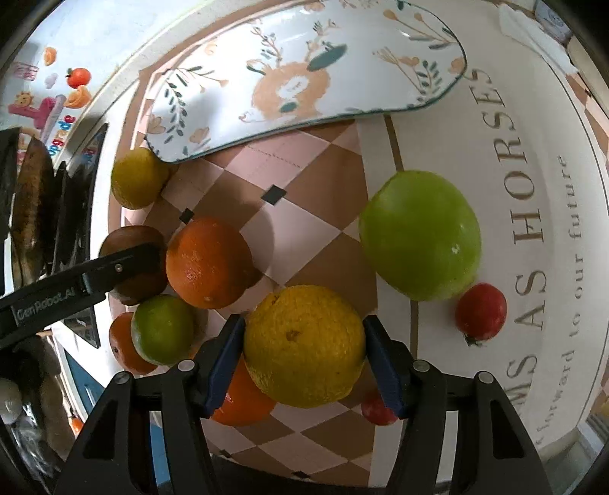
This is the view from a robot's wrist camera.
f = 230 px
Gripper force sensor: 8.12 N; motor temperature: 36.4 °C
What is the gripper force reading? 8.12 N
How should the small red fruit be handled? Grip gently to avoid crushing it
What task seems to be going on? Picking up fruit
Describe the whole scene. A black two-fingered gripper is around a yellow citrus fruit on a table with a brown and pink checkered covering. Other round fruits in orange, green, red and brown lie nearby. A white plate decorated with an animal and leafy sprigs sits at the top.
Give the depth of the yellow citrus at 305,344 relative to the camera. Give it in cm. A rough figure will do. Digits only. 8
Range to the red cherry tomato at 482,310? Give it in cm. A rough figure will do. Digits only. 9
